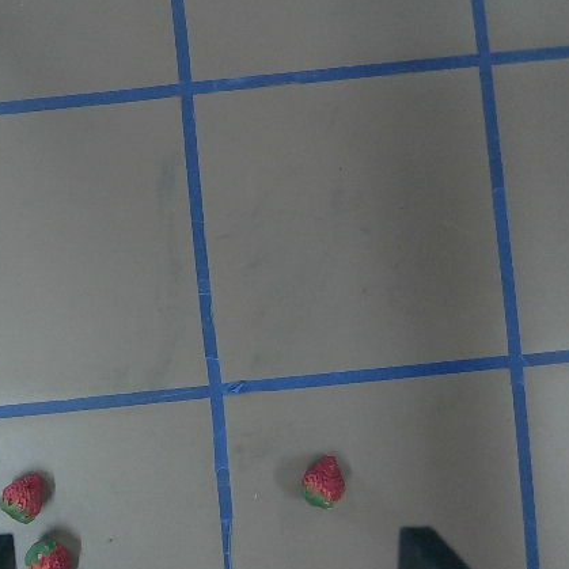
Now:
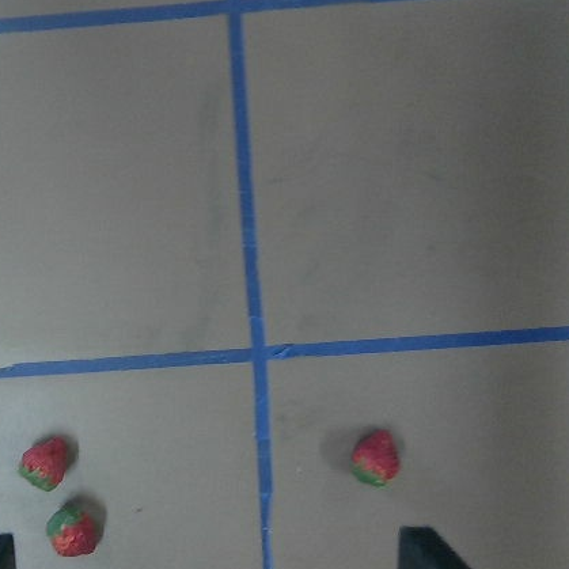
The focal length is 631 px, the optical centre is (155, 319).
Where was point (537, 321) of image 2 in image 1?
[462, 354]
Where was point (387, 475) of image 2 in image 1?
[334, 497]
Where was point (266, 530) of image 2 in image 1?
[230, 554]
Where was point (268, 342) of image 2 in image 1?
[223, 380]
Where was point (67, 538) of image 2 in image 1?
[43, 567]
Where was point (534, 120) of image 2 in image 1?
[445, 179]
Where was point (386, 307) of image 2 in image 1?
[327, 345]
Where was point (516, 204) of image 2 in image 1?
[436, 252]
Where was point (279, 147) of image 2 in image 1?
[226, 208]
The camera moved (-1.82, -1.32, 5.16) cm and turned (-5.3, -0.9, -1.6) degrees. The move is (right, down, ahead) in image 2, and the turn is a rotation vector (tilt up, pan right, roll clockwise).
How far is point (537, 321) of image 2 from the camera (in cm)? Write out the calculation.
Match in image 1: (462, 354)
Lens distortion: small
Corrected for the turn = (462, 354) rotated by (5.3, 0.9, 1.6) degrees = (474, 304)
Disparity in x = 474 - 537 = -63 px
Pixels from centre = 474 - 155 = 319 px
Depth = (focal length · move right - pixels from centre · move ahead) / disparity = (631 · (-1.82) - 319 · 5.16) / (-63) = (-1148.42 - 1646.04) / (-63) = -2794.46 / (-63) = 44.4 cm
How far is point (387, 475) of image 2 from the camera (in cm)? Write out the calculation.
Match in image 1: (334, 497)
Lens distortion: small
Corrected for the turn = (334, 497) rotated by (5.3, 0.9, 1.6) degrees = (337, 441)
Disparity in x = 337 - 387 = -50 px
Pixels from centre = 337 - 155 = 182 px
Depth = (focal length · move right - pixels from centre · move ahead) / disparity = (631 · (-1.82) - 182 · 5.16) / (-50) = (-1148.42 - 939.12) / (-50) = -2087.54 / (-50) = 41.8 cm
